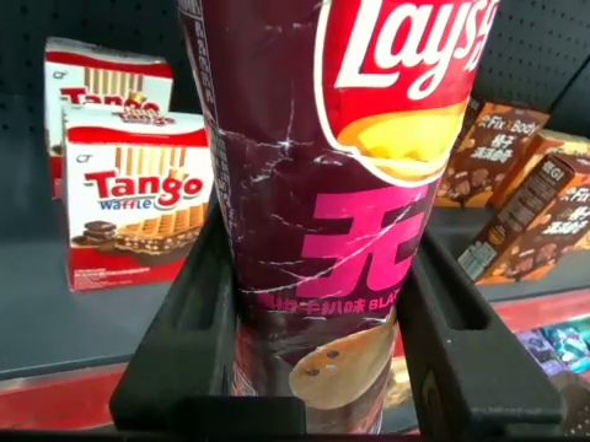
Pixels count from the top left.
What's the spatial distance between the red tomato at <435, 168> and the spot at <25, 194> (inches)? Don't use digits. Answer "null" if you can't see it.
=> null
how far away is the purple chip can at <312, 135> from the spot at <41, 372>
I need it in inches. Don't use digits. Answer "null" if you can't see it.
=> Eleven inches.
